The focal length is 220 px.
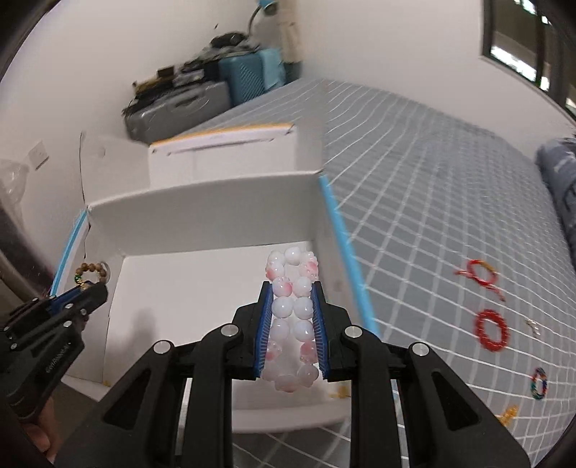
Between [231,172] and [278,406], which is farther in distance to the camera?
[231,172]

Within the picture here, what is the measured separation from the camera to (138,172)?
1.196ft

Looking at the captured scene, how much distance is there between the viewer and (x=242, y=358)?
0.065 metres

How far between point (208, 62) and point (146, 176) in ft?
2.413

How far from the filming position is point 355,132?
64.7cm

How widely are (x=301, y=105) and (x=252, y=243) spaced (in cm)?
73.7

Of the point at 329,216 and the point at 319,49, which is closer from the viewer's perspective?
the point at 329,216

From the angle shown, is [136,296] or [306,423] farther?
[136,296]

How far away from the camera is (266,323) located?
0.296ft

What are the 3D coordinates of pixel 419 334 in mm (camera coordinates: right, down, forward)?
(156, 125, 224)

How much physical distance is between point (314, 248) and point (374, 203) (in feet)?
0.532

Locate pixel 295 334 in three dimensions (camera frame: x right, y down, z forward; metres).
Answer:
(0.001, 0.049, 0.101)

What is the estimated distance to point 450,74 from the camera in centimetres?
62.6

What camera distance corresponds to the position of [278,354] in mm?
94

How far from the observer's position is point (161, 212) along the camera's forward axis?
9.66 inches

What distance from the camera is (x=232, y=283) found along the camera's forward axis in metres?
0.278

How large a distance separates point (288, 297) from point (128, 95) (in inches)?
42.17
